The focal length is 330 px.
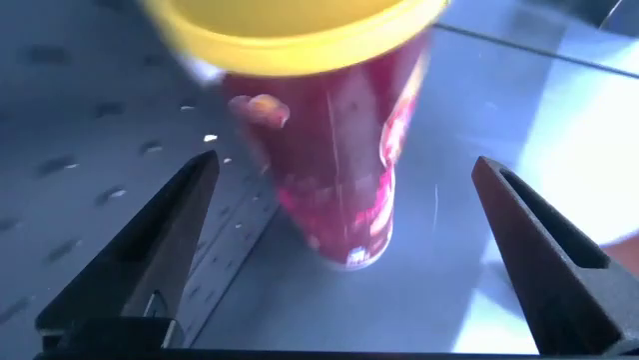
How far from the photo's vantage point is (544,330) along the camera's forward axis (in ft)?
0.277

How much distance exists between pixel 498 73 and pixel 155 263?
1.100 ft

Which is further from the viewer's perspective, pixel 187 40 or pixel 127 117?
pixel 127 117

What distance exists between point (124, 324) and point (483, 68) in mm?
348

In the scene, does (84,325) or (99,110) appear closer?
(84,325)

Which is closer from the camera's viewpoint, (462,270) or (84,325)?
(84,325)

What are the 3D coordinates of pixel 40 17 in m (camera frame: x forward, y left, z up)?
(0.093, 0.080, 0.046)

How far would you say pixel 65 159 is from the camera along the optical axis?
110mm

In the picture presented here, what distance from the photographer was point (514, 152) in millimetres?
272

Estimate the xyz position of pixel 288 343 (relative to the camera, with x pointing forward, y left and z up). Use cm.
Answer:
(22.5, 2.4, -11.0)

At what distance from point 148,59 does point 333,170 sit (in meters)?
0.082

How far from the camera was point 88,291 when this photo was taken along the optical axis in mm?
70

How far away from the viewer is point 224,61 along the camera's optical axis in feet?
0.232

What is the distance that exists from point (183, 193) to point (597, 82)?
359 mm

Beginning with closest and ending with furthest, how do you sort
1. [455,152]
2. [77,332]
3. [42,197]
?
[77,332] → [42,197] → [455,152]

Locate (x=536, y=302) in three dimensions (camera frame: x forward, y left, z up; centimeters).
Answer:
(8.7, -5.6, -3.2)

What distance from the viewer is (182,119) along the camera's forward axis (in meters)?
0.147

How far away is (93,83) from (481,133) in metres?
0.275

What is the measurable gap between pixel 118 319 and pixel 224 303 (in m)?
0.189

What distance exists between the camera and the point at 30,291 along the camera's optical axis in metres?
0.117

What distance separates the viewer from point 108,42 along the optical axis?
0.356 ft

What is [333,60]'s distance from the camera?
0.211 ft

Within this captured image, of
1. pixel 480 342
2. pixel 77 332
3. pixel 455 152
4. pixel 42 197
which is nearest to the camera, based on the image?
pixel 77 332
